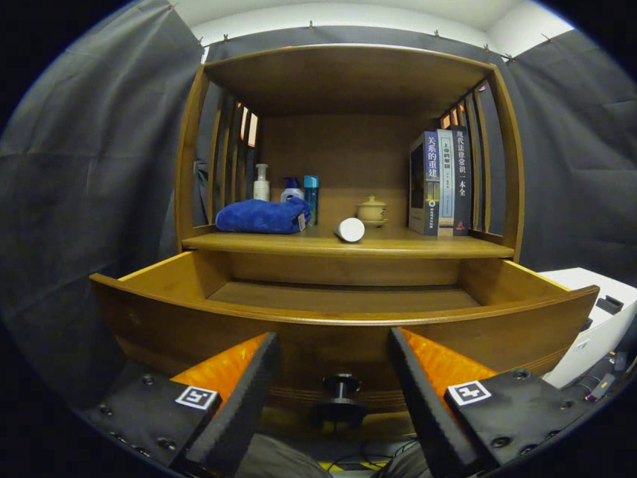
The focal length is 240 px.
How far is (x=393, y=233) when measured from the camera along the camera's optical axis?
0.49m

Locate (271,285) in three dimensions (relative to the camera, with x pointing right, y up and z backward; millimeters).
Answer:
(-103, -115, -511)

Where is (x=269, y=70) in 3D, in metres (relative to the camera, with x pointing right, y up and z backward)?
(-0.110, 0.397, -0.379)

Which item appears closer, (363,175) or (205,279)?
(205,279)

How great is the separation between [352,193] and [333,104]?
11.83 inches

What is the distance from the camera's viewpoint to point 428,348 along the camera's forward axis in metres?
0.11

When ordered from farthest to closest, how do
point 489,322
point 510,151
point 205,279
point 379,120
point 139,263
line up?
1. point 139,263
2. point 379,120
3. point 205,279
4. point 510,151
5. point 489,322

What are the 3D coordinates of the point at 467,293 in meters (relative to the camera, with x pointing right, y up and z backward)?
(0.308, -0.132, -0.428)

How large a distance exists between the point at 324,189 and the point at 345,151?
0.468 feet

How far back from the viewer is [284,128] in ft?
2.20

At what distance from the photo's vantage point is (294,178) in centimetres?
65.5

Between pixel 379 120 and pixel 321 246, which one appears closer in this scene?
pixel 321 246

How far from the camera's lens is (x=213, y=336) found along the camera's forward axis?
0.549 ft

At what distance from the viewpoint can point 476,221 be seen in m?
0.44

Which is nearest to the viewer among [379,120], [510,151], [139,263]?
[510,151]

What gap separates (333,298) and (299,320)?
12.06 inches

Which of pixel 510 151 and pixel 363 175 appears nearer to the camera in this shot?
pixel 510 151

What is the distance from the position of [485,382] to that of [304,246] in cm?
30.8

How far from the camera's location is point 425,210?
0.46 metres

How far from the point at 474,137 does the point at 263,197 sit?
0.57 metres

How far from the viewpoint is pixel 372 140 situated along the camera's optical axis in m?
0.64

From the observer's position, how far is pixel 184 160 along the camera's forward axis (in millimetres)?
355

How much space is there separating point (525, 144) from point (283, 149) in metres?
1.03
